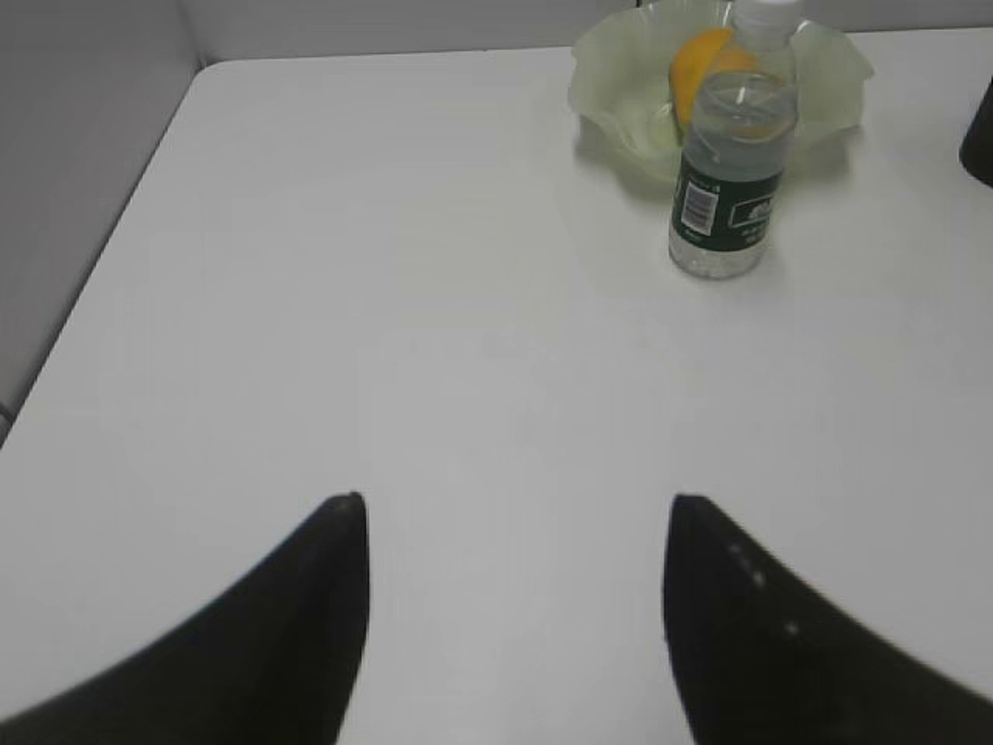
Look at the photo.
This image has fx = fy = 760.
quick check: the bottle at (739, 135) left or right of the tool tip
right

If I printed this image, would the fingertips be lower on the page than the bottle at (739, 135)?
yes

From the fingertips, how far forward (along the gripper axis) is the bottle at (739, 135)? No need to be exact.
roughly 0.32 m

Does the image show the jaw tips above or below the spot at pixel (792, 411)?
below

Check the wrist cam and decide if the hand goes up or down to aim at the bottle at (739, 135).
up

